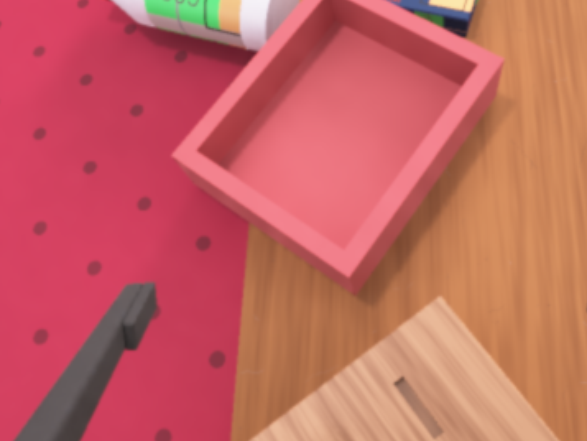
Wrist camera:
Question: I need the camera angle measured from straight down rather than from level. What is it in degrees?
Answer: 22

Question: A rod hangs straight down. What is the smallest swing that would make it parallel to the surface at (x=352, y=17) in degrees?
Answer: 0

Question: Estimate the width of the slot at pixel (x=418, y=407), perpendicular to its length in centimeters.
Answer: 0.5

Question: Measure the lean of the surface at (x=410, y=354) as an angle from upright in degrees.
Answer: 90

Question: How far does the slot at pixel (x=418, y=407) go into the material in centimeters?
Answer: 0.4

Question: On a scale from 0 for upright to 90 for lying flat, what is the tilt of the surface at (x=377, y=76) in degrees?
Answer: 90

